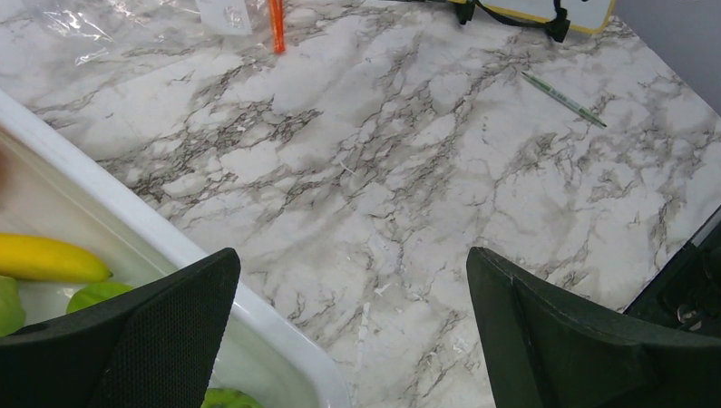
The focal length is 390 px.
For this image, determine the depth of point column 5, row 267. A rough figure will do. Looks like 12 inches.
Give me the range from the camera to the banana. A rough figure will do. Around 12 inches.
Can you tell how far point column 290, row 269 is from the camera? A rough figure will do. 15 inches.
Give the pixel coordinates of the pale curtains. I can't find the pale curtains in this picture.
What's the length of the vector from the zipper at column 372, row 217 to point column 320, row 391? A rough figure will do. I'd need a view that shows the zipper, and this one doesn't.
